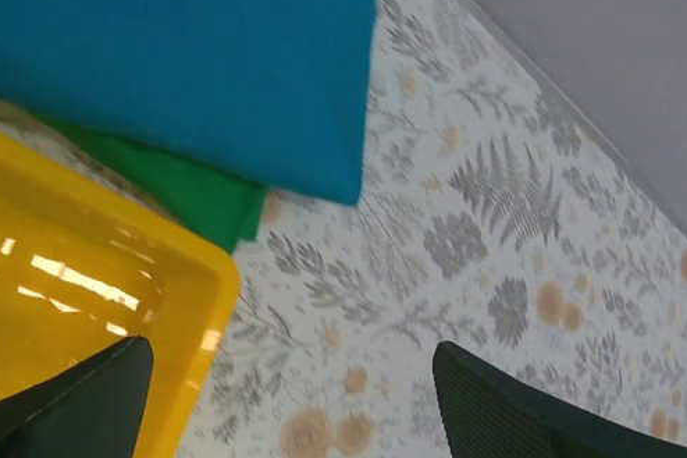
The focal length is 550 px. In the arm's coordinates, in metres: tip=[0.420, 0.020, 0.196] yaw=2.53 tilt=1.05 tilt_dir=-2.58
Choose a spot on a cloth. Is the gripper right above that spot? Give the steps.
Cloth: pixel (221, 57)
Where the gripper would land: (112, 331)
Gap right in the picture: about 0.038 m
Gap up in the picture: about 0.140 m
Picture right, in the arm's axes = (cos(yaw), sin(yaw)) = (cos(2.53), sin(2.53)) = (-0.819, 0.574)
Picture up, in the arm's axes = (-sin(yaw), cos(yaw)) = (-0.574, -0.819)
Move = gap right * picture right + gap up * picture up = 0.038 * (-0.819, 0.574) + 0.140 * (-0.574, -0.819) = (-0.111, -0.093) m
Goal = tip + move = (0.420, 0.020) + (-0.111, -0.093) = (0.309, -0.073) m
Distance to move = sqrt((-0.111)^2 + (-0.093)^2) = 0.145 m
Lined up (within 0.02 m)? 0.145 >= 0.02, so no
